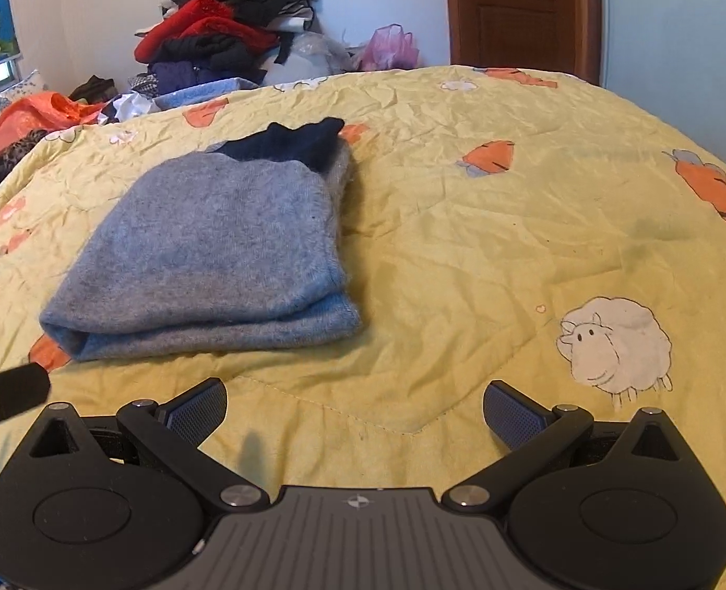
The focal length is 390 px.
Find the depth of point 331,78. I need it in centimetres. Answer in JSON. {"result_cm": 63.8}
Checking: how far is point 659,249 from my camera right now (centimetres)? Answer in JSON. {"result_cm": 20.7}
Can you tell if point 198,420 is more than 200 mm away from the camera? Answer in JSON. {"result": false}
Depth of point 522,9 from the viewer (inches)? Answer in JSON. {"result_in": 66.2}
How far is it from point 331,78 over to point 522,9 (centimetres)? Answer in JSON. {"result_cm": 192.8}
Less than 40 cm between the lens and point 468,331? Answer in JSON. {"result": true}
